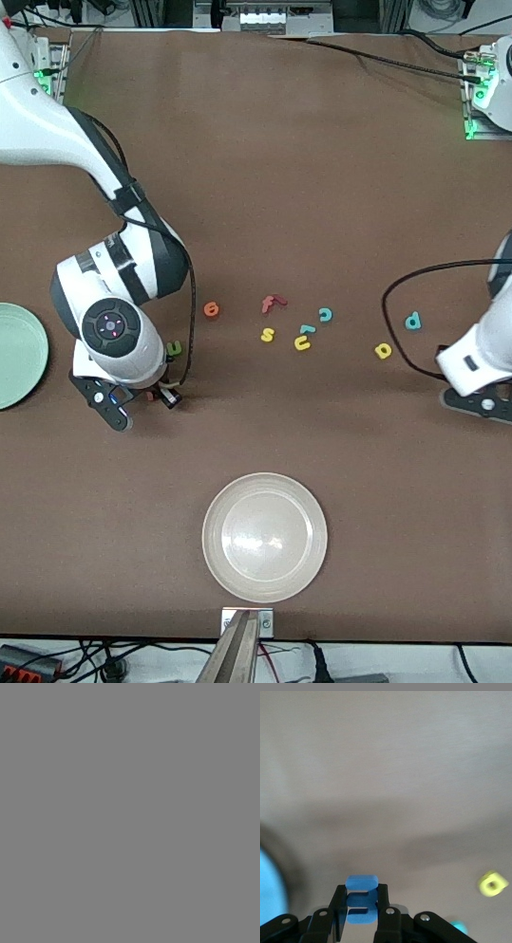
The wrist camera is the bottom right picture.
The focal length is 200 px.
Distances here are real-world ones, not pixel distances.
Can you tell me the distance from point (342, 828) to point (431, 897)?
13.5cm

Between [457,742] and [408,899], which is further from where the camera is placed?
[408,899]

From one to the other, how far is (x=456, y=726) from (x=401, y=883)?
18.3cm

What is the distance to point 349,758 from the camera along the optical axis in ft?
0.715

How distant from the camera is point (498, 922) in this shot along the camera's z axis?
254 mm

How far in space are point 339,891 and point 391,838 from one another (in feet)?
0.331

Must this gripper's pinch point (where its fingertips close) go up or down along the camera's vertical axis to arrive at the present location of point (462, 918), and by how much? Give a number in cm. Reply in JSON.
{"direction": "down", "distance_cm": 6.1}

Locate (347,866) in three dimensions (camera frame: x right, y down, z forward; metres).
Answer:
(-0.046, 0.059, 0.239)

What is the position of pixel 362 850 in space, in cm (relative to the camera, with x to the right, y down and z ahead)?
(-2.8, 3.9, 23.6)

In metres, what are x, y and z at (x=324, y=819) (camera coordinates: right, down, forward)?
(-0.070, 0.003, 0.229)

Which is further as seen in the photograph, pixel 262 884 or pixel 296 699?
pixel 262 884

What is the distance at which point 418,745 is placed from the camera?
0.711 feet

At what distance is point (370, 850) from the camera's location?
9.29 inches

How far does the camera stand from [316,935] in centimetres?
8.8

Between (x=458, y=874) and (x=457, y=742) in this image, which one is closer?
(x=457, y=742)

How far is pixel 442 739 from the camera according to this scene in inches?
8.50

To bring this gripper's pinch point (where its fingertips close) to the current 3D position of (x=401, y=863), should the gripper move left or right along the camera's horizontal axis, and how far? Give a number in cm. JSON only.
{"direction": "right", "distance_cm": 3.8}

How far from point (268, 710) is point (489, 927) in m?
0.357

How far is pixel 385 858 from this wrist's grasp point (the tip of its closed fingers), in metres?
0.079

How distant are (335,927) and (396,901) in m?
0.139

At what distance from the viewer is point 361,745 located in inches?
8.50

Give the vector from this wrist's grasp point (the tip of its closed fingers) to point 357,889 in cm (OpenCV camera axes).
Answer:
(-0.2, -1.2, -1.7)

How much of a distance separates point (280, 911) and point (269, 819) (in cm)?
10.8

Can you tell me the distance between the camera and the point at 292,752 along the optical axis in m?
0.216

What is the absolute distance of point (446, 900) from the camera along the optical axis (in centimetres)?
24.8
